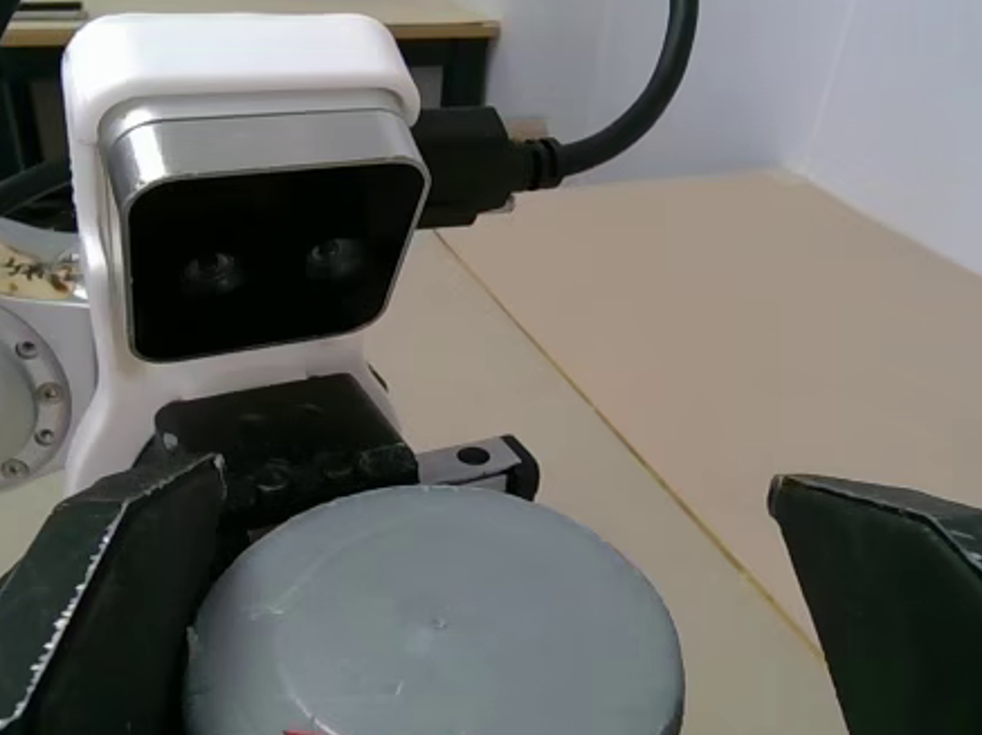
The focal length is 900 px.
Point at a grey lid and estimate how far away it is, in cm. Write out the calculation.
Location: (425, 702)
Opposite edges: (193, 644), (679, 732)
Size in the image = √((679 - 193)² + (732 - 644)²) = 494 px
Physical size ≈ 4.6 cm
Distance from the camera = focal length × physical size / size in the image = 900 × 4.6 / 494 = 8.4 cm
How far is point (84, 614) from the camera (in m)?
0.064
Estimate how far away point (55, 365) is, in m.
0.180
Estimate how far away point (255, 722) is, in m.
0.079
